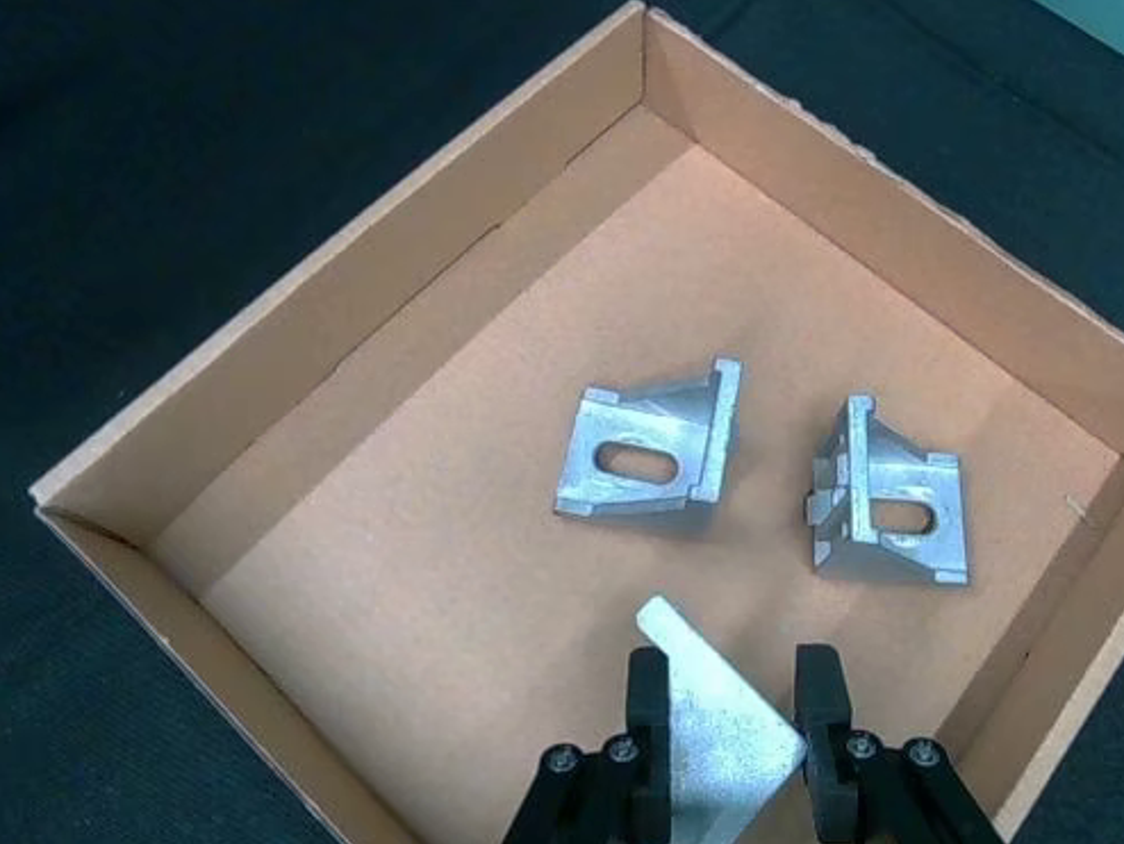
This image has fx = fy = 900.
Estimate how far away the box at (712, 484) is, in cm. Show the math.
True span ~ 20.4 cm
Endpoints: (335, 832), (981, 237)
Span in pixels = sqrt((981 - 335)**2 + (832 - 237)**2) = 878 px
Depth = focal length * true span / span in pixels = 900 * 20.4 / 878 = 20.9 cm
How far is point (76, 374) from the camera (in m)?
0.245
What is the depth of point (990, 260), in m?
0.235
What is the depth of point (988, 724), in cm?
21.4
